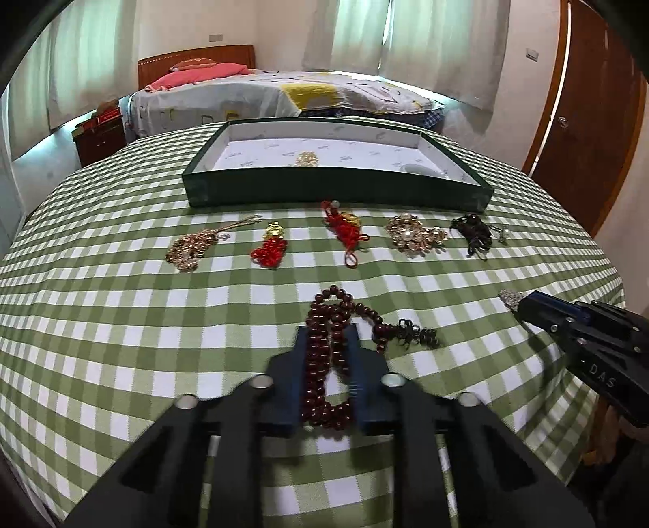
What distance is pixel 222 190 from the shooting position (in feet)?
0.647

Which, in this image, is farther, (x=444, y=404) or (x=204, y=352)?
(x=204, y=352)

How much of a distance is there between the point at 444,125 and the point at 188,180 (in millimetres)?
1902

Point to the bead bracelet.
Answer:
(329, 349)

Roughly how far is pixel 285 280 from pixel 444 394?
11.8 cm

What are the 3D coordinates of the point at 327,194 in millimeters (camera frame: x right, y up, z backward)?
(-1, 70, -220)

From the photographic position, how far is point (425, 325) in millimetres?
144

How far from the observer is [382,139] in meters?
0.377

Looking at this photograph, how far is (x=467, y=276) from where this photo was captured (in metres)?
0.179

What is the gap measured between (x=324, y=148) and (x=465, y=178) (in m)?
0.204

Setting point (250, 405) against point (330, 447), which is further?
point (330, 447)

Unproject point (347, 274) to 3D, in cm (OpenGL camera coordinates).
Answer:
(1.3, -0.2, -16.8)

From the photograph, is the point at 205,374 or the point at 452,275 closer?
the point at 205,374

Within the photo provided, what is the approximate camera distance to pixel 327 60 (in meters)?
1.552

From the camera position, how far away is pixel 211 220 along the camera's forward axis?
0.196 m

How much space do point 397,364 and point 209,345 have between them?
0.335 feet

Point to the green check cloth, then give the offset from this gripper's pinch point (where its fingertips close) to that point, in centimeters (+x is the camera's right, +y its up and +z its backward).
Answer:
(122, 333), offset (-13.0, -0.4, 1.7)

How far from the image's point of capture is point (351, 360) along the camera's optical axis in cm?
9.3

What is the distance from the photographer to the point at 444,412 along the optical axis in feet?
0.211
